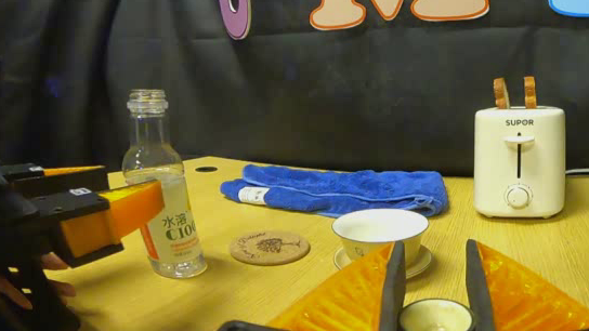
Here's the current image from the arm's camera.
Query: Give me the depth of the spot at pixel (339, 93). [centimetres] Answer in JSON.
Result: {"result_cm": 73.7}
Query: Give me the depth of the spot at pixel (226, 308). [centimetres] Answer in JSON.
Result: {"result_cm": 29.1}
Query: Give me the depth of the spot at pixel (504, 119). [centimetres] Answer in JSON.
Result: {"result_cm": 37.1}
Query: Give me the depth of the spot at pixel (381, 140). [centimetres] Answer in JSON.
Result: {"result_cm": 73.3}
